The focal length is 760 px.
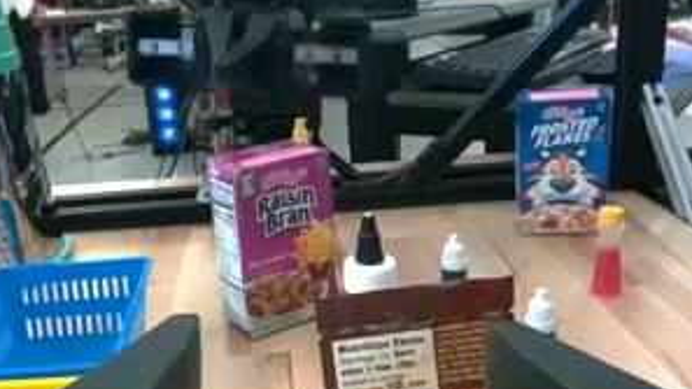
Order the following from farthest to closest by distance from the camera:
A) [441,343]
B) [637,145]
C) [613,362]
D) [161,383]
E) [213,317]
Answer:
1. [637,145]
2. [213,317]
3. [613,362]
4. [441,343]
5. [161,383]

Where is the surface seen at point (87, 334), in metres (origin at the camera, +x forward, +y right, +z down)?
(0.546, -0.194, 0.105)

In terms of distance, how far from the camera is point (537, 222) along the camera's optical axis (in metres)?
0.740

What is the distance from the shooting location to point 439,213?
829 millimetres

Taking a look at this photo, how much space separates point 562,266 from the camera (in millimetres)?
665

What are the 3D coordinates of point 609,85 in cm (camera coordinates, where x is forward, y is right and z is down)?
(82.1, 27.3, -11.4)

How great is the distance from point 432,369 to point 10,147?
20.17 inches

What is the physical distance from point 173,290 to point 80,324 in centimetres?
10.8

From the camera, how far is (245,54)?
542mm

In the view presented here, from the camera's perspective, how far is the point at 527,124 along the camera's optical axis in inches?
29.00

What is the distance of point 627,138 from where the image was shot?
815 millimetres

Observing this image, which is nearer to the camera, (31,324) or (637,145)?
(31,324)

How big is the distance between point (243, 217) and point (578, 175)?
36.4 centimetres

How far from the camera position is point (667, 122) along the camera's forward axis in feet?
2.566

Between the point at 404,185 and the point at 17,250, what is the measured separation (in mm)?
417

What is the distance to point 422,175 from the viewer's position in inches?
33.88

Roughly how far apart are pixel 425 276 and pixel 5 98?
1.333 ft

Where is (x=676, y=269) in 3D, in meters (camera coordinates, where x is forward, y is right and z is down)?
(0.639, 0.268, 0.061)

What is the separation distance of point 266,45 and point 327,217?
135 millimetres

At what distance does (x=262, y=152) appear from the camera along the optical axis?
21.03 inches

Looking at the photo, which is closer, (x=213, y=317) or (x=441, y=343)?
(x=441, y=343)

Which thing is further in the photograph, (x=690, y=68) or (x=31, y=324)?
(x=690, y=68)

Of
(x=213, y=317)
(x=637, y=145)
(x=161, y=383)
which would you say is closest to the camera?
(x=161, y=383)
